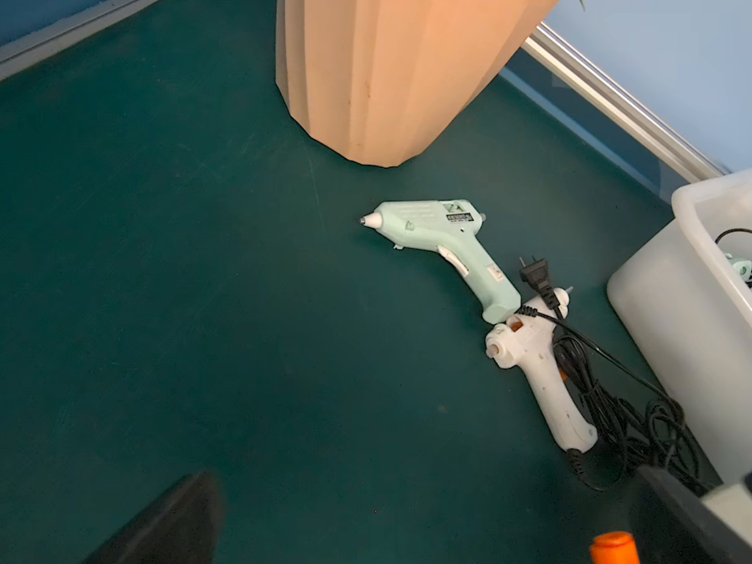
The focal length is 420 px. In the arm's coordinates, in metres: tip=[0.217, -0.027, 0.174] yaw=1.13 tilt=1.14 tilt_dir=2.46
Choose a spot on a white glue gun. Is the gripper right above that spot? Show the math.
White glue gun: pixel (519, 339)
Spot straight below the gripper: (277, 522)
Error right in the picture ≈ 0.151 m
Error up in the picture ≈ 0.111 m
Picture right, in the arm's axes = (cos(yaw), sin(yaw)) = (cos(1.13), sin(1.13)) = (0.427, 0.904)
Picture up, in the arm's axes = (-sin(yaw), cos(yaw)) = (-0.904, 0.427)
Move = error right × picture right + error up × picture up = 0.151 × (0.427, 0.904) + 0.111 × (-0.904, 0.427) = (-0.036, 0.184) m
Target = tip + move = (0.217, -0.027) + (-0.036, 0.184) = (0.181, 0.157) m
Length of the move = √((-0.036)² + 0.184²) = 0.187 m
Lined up (within 0.02 m)? 0.187 ≥ 0.02, so no
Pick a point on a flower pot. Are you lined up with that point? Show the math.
Flower pot: pixel (402, 26)
Spot straight below the gripper: (277, 522)
Error right in the picture ≈ -0.001 m
Error up in the picture ≈ 0.221 m
Picture right, in the arm's axes = (cos(yaw), sin(yaw)) = (cos(1.13), sin(1.13)) = (0.427, 0.904)
Picture up, in the arm's axes = (-sin(yaw), cos(yaw)) = (-0.904, 0.427)
Move = error right × picture right + error up × picture up = -0.001 × (0.427, 0.904) + 0.221 × (-0.904, 0.427) = (-0.200, 0.093) m
Target = tip + move = (0.217, -0.027) + (-0.200, 0.093) = (0.017, 0.066) m
Length of the move = √((-0.200)² + 0.093²) = 0.221 m
Lined up (within 0.02 m)? 0.221 ≥ 0.02, so no
